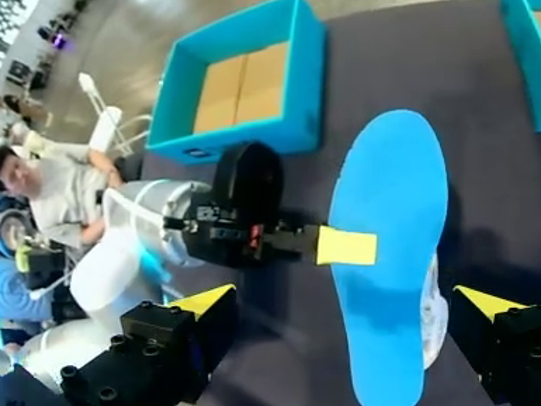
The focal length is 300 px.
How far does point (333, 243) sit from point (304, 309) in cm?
36.6

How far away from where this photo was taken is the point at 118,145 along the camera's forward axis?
7.011 feet

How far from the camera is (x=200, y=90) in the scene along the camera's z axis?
766 millimetres

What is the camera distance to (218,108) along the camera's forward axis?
0.72m

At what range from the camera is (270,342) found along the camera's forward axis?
1.814 ft

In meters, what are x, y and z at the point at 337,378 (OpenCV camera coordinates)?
(0.104, 0.327, 0.468)

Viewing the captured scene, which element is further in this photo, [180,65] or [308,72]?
[180,65]

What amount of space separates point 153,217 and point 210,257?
0.280 feet

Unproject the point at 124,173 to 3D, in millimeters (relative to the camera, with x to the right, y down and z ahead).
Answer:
(-720, -126, 1311)

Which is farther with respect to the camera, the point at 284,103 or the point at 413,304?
the point at 284,103

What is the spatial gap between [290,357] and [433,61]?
64.0 cm

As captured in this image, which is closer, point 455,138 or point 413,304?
point 413,304

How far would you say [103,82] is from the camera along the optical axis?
341.0 centimetres

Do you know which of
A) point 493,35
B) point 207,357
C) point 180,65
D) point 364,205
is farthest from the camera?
point 180,65

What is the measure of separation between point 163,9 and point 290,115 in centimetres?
356.4

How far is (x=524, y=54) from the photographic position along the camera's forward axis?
0.31 metres

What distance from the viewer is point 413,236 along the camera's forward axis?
18.3 centimetres

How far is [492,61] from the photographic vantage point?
384mm

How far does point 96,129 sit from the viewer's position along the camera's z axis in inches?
77.88

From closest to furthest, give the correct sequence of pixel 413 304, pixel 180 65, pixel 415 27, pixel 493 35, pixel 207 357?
1. pixel 207 357
2. pixel 413 304
3. pixel 493 35
4. pixel 415 27
5. pixel 180 65

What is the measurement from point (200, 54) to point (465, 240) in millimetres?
762

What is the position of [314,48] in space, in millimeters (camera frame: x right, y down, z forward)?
(75, -311, 535)

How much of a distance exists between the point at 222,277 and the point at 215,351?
1.872ft
